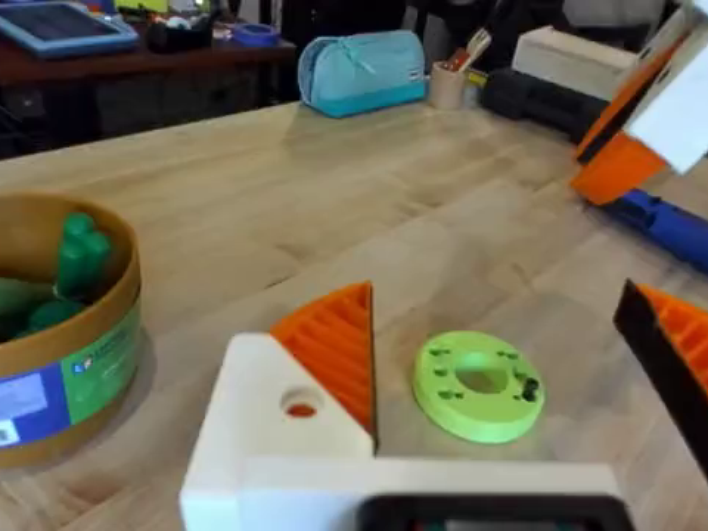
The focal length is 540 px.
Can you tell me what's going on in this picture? A gripper with orange ribbed fingers reaches over a wooden table that holds a lime-green ring-shaped part, a brown tub with green things inside, and a teal zip pouch farther back.
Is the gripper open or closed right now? The gripper is open, with a wide gap between its fingers.
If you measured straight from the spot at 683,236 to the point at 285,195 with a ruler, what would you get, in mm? Around 419 mm.
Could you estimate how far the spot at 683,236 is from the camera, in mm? The depth is 549 mm.
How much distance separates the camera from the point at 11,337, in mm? Depth: 318 mm.
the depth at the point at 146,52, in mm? Estimated at 1344 mm.
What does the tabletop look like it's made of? The tabletop looks like it's made of light-coloured wood.
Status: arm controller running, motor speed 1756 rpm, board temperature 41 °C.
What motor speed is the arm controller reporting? 1756 rpm
